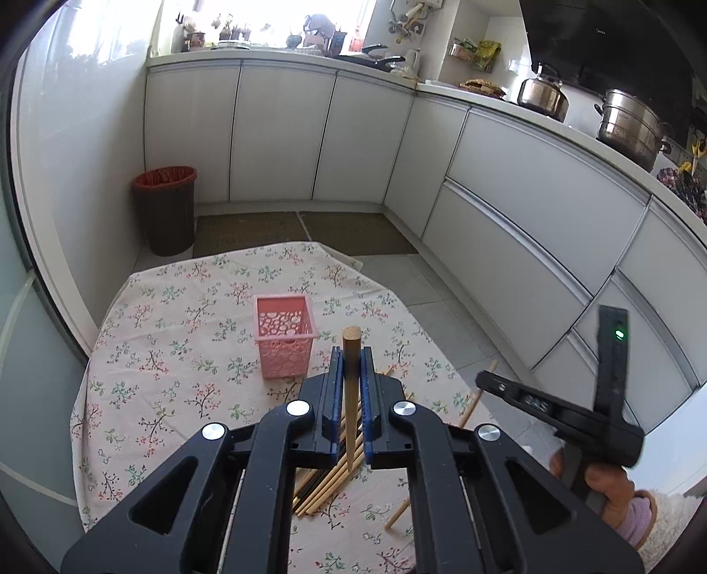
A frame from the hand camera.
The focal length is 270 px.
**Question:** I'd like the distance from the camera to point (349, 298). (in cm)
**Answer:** Estimated at 54.1 cm.

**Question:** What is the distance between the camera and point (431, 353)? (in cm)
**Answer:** 47.5 cm, roughly.

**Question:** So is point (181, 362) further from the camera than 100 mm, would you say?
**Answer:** Yes.

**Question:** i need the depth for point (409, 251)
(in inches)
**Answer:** It's about 50.3 in away.

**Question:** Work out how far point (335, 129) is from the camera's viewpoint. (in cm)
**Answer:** I'd estimate 107.1 cm.

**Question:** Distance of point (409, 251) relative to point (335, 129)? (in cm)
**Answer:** It's about 67.5 cm.

